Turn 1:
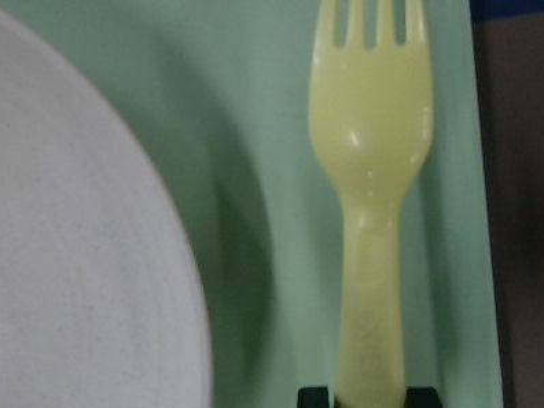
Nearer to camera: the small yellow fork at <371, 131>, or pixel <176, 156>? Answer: small yellow fork at <371, 131>
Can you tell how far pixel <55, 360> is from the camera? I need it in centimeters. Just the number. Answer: 18.7
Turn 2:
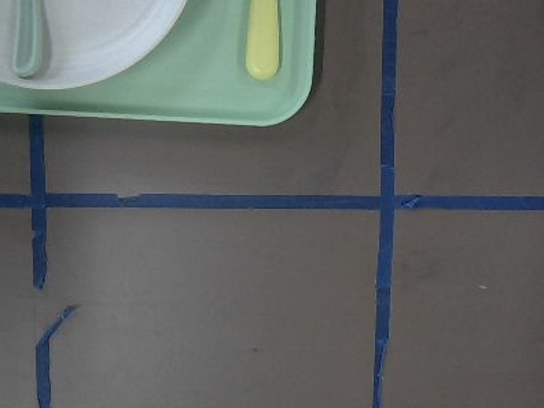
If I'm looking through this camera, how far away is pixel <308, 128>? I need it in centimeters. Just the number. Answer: 44.9
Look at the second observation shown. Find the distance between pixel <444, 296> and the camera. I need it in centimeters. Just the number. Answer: 46.1
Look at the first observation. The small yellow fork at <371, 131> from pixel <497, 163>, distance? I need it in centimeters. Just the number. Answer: 4.6
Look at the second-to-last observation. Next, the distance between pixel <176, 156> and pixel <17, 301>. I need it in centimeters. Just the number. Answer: 6.2
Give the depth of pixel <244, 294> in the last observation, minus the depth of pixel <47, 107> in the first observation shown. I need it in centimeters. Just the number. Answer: 29.4
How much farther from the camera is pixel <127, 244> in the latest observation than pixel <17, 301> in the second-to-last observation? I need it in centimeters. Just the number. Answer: 27.6
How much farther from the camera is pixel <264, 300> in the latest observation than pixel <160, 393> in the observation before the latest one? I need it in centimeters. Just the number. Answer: 28.3
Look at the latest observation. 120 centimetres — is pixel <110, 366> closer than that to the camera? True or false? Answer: True.
